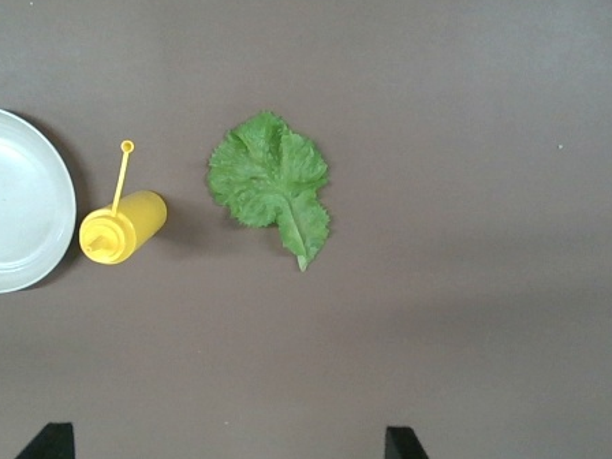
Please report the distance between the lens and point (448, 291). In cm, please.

roughly 61.1 cm

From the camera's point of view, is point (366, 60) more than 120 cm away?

no

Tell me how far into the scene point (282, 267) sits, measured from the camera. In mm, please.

roughly 592 mm

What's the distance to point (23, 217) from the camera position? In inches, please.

roughly 21.8 in

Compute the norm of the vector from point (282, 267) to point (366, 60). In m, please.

roughly 0.237 m

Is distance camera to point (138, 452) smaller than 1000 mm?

yes

